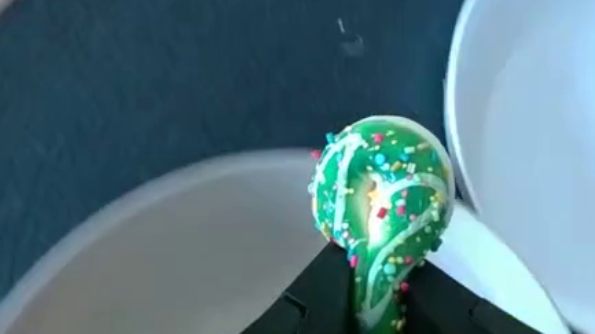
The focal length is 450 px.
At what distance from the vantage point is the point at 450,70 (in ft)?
0.555

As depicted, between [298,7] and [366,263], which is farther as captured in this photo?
[298,7]

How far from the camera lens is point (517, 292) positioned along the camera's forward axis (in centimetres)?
15.3

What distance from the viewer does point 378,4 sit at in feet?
0.649

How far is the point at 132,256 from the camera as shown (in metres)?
0.147

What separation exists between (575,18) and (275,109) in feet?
0.498

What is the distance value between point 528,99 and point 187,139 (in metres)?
0.148

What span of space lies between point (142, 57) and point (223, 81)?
3.2 centimetres

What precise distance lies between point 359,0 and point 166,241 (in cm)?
12.9

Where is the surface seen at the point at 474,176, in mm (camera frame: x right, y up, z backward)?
(69, -4, -168)

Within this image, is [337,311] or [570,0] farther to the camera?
[570,0]

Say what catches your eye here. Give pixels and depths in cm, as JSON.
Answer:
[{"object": "green-white sprinkled donut", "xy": [381, 204], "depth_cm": 8.3}]

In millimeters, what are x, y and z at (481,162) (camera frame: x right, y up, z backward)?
(76, 2, -177)

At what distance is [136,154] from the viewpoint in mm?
172

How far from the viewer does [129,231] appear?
0.144 m

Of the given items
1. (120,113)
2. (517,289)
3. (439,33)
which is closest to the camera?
(517,289)

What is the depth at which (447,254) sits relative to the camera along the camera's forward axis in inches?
6.20

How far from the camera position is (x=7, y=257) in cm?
16.0
